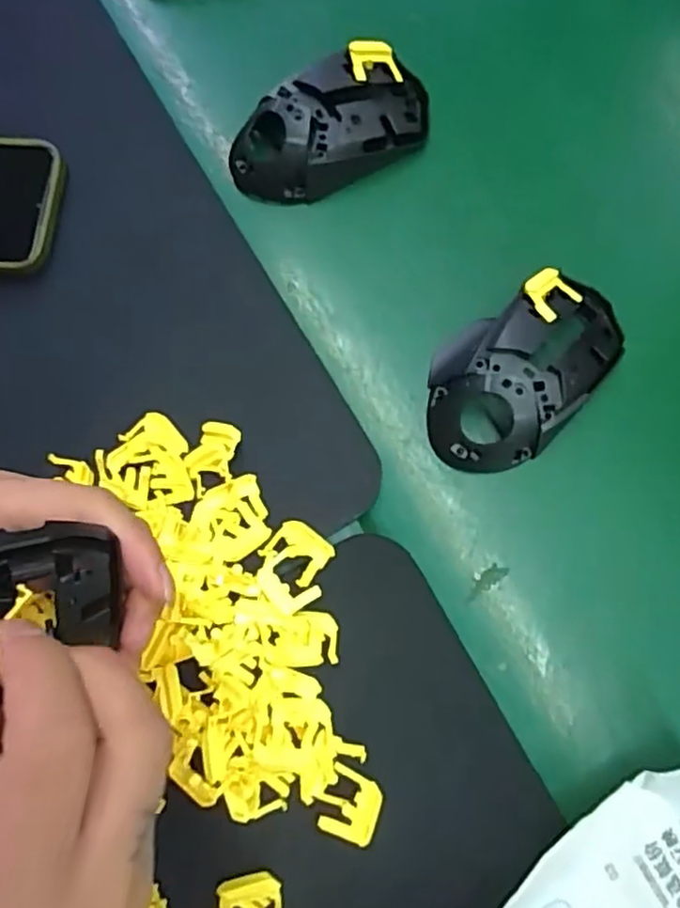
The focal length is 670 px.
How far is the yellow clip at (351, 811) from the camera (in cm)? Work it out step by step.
Edges: (363, 775), (337, 838)
Actual size ≈ 3.1 cm
Apparent size = √((363 - 337)² + (838 - 775)²) = 68 px
Depth = focal length · actual size / apparent size = 670 · 3.1 / 68 = 30.5 cm
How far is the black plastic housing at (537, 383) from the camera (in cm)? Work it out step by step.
Edges: (599, 292), (436, 456)
Actual size ≈ 11.8 cm
Apparent size = √((599 - 436)² + (456 - 292)²) = 231 px
Depth = focal length · actual size / apparent size = 670 · 11.8 / 231 = 34.2 cm
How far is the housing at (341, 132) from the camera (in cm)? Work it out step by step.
Edges: (231, 176), (420, 81)
Actual size ≈ 11.9 cm
Apparent size = √((420 - 231)² + (176 - 81)²) = 212 px
Depth = focal length · actual size / apparent size = 670 · 11.9 / 212 = 37.6 cm
